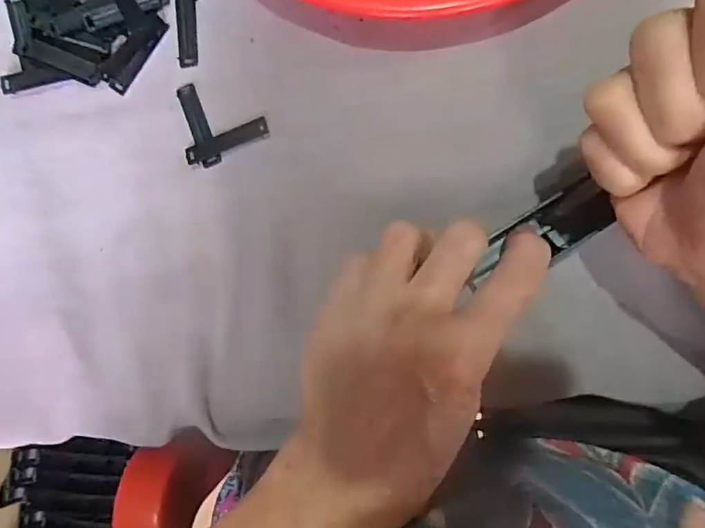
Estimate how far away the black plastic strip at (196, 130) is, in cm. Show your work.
Endpoints: (177, 88), (207, 167)
Physical size: about 4.5 cm
Apparent size = sqrt((207 - 177)^2 + (167 - 88)^2) = 85 px
Focal length: about 540 px
Distance from the camera = focal length * physical size / apparent size = 540 * 4.5 / 85 = 28.6 cm
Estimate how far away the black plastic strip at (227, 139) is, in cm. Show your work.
Endpoints: (186, 161), (268, 127)
Physical size: about 4.7 cm
Apparent size = sqrt((268 - 186)^2 + (161 - 127)^2) = 89 px
Distance from the camera = focal length * physical size / apparent size = 540 * 4.7 / 89 = 28.5 cm
